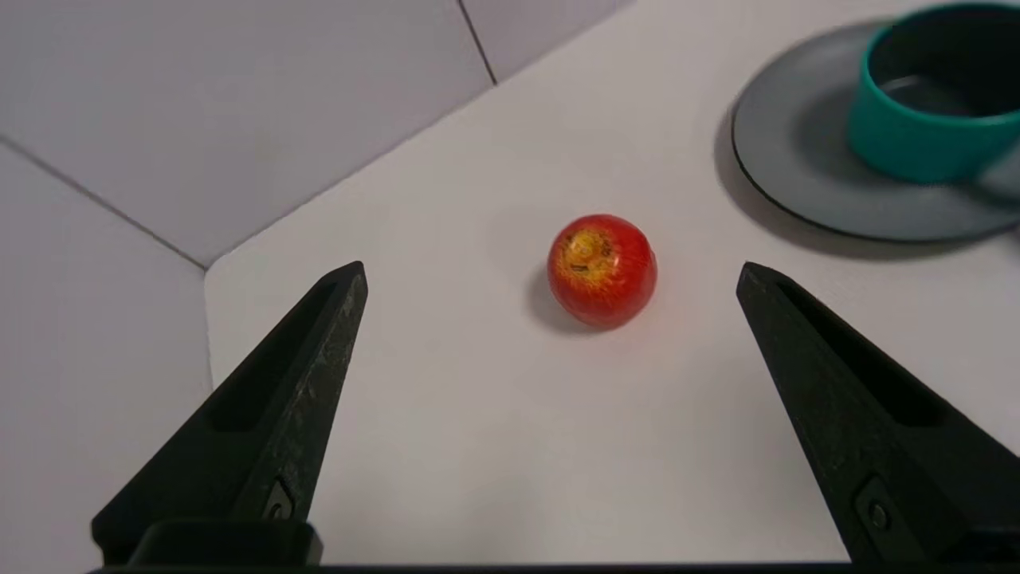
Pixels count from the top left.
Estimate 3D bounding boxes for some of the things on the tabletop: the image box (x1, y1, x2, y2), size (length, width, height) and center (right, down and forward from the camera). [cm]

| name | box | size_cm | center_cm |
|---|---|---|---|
| red apple | [547, 214, 657, 328] | [7.0, 6.3, 7.1] | [7.0, -0.2, 37.5] |

